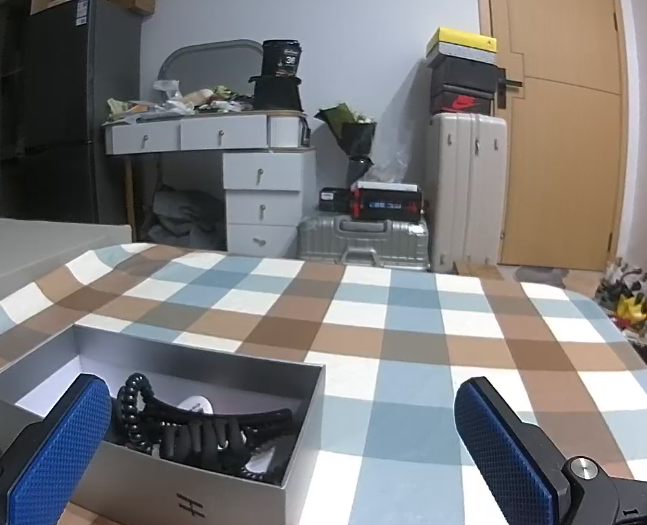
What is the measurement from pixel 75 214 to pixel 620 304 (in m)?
2.49

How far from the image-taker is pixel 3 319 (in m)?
0.35

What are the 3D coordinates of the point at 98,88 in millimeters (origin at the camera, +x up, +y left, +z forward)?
(858, 1082, 1665)

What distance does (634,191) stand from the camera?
5.983 ft

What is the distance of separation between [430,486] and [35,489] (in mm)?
211

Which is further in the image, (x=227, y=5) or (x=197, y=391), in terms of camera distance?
(x=227, y=5)

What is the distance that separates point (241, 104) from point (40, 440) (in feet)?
5.99

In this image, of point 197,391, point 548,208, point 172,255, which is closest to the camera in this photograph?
point 197,391

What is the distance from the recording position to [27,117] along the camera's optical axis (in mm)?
1681

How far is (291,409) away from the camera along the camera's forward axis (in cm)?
23.4

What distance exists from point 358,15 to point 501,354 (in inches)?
77.49

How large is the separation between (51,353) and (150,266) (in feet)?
1.14

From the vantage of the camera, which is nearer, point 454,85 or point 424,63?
point 454,85

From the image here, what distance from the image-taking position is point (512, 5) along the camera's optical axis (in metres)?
1.68

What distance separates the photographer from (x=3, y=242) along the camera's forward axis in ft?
1.69

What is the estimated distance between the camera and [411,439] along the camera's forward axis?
0.825 feet

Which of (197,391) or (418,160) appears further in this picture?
(418,160)

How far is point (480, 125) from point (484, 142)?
6.6cm

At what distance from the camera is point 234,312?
43.7 cm

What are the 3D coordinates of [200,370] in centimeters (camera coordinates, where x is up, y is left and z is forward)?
(-6.6, 7.4, 23.7)

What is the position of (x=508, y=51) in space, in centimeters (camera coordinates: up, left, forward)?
(106.8, -97.7, 176.6)

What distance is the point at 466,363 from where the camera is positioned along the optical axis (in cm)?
34.6

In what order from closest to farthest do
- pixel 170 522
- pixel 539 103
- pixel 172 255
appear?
1. pixel 170 522
2. pixel 172 255
3. pixel 539 103
